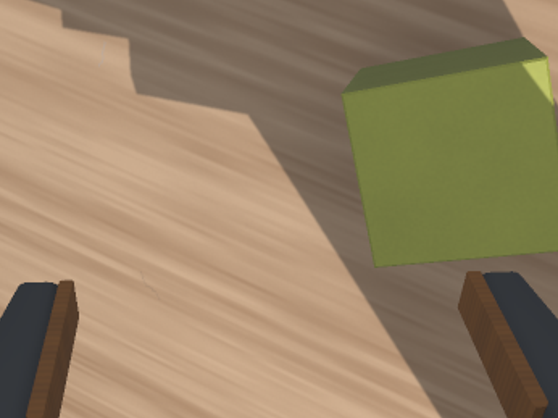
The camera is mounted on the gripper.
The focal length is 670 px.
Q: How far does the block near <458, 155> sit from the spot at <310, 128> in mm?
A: 52
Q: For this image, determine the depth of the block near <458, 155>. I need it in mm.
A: 134
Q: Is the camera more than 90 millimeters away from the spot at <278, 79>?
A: yes
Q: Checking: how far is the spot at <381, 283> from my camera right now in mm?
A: 188
